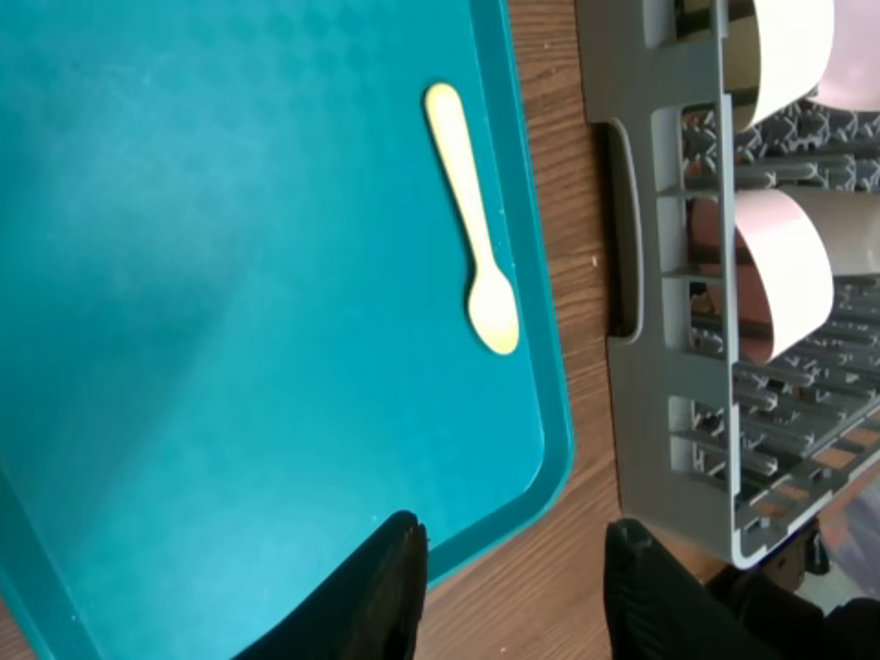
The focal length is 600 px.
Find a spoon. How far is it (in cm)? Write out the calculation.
Position in the image: (492, 310)
Endpoints: (436, 85), (503, 354)
Size in pixels = √((503 − 436)² + (354 − 85)²) = 277 px
Real size ≈ 16.2 cm
Depth = focal length × real size / size in pixels = 600 × 16.2 / 277 = 35.1 cm
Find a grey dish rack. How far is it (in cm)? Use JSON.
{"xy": [827, 422], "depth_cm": 57.4}
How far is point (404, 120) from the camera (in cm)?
32.5
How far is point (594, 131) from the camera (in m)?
0.411
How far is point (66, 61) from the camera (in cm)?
23.7
